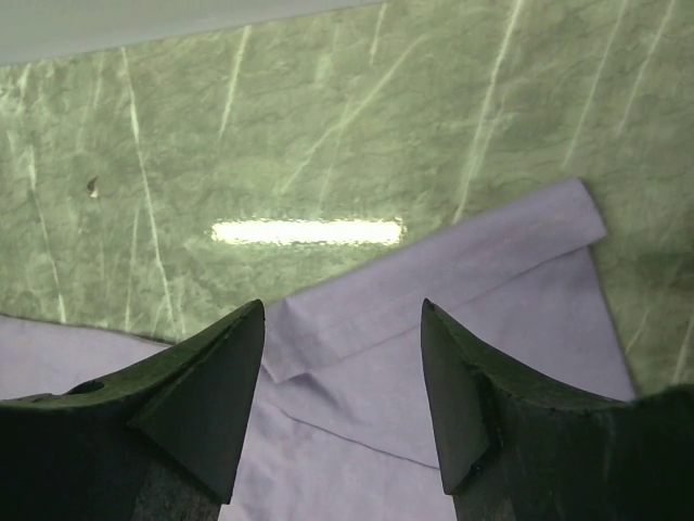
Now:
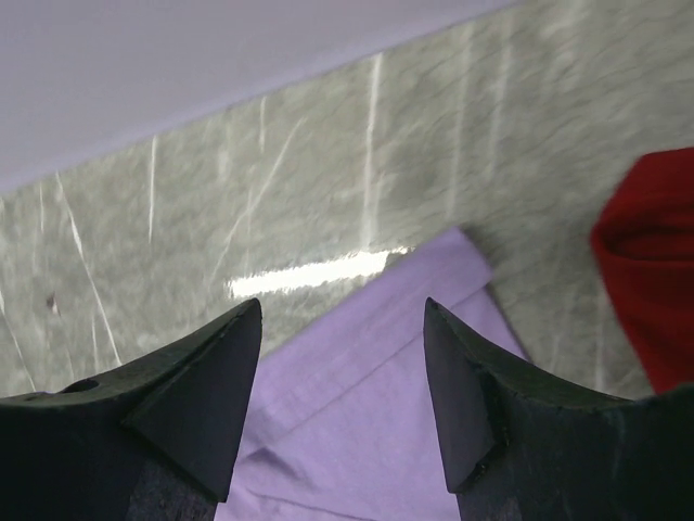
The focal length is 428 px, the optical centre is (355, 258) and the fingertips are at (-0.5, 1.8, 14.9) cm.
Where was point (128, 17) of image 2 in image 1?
out of view
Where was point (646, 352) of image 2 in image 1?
out of view
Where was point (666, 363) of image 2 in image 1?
out of view
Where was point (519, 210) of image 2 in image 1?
[642, 173]
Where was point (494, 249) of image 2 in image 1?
[605, 208]
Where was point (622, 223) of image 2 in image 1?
out of view
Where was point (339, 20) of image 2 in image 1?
out of view
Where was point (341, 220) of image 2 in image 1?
[443, 152]
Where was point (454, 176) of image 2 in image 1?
[580, 126]
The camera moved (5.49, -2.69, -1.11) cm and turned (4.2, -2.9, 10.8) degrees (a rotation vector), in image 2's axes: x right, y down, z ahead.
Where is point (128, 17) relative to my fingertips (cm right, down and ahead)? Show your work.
Match in image 1: out of view, so can't triangulate
Depth ≈ 20.4 cm
Right of the camera ≈ -11.0 cm
Down from the camera ≈ -11.6 cm
Offset = (right, down, depth) - fingertips = (-11.0, -11.6, 20.4) - (-0.5, 1.8, 14.9) = (-10.5, -13.4, 5.5) cm
Between the fingers? no
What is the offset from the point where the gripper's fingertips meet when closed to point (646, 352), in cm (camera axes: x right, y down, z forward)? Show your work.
Match in image 1: out of view, so can't triangulate
Depth ≈ 17.5 cm
Right of the camera ≈ 12.1 cm
Down from the camera ≈ 3.9 cm
Offset = (right, down, depth) - fingertips = (12.1, 3.9, 17.5) - (-0.5, 1.8, 14.9) = (12.6, 2.1, 2.6) cm
Between the fingers? no
